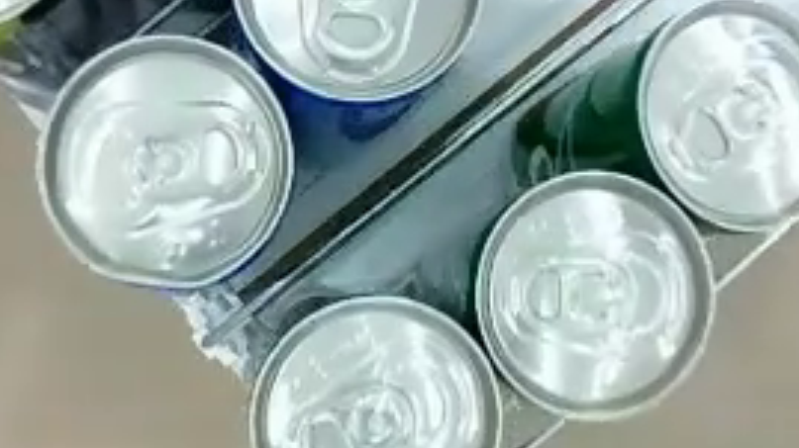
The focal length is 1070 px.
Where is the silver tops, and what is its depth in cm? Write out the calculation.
Pixel: (372, 413)
Edges: (250, 419), (500, 419)
Span in pixels = 500 - 250 = 250 px
Physical span: about 5.1 cm
Depth = focal length * physical span / span in pixels = 1070 * 5.1 / 250 = 21.8 cm
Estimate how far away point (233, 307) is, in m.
0.350
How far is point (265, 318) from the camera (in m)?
0.351
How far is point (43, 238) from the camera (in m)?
0.353
